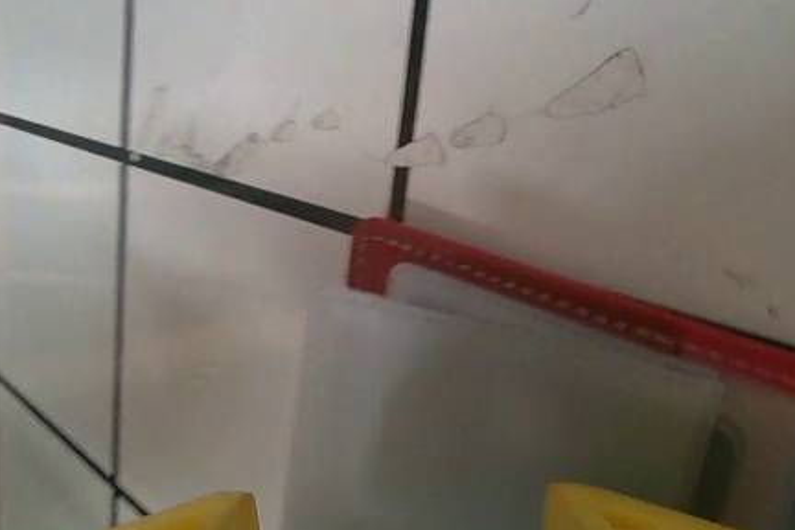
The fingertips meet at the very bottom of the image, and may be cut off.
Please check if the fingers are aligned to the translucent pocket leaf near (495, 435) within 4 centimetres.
yep
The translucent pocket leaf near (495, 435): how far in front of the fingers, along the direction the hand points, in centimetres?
It's 1.7 centimetres.
